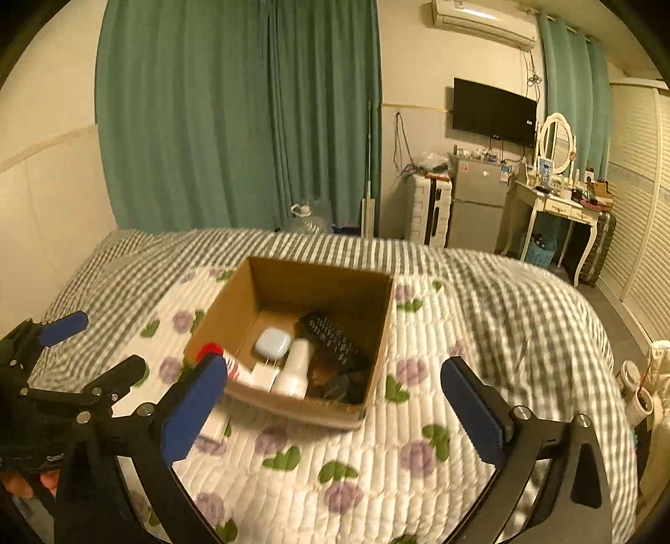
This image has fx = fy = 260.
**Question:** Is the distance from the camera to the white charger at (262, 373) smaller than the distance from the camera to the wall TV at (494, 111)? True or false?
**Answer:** true

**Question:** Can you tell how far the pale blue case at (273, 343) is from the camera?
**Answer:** 36.9 centimetres

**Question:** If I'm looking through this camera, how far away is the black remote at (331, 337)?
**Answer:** 34.7 centimetres

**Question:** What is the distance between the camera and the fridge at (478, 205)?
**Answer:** 154.8 centimetres

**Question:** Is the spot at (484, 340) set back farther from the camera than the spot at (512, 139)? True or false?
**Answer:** false

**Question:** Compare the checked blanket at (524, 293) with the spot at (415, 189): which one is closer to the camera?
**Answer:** the checked blanket at (524, 293)

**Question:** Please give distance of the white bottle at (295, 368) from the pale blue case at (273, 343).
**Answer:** 6.2 centimetres

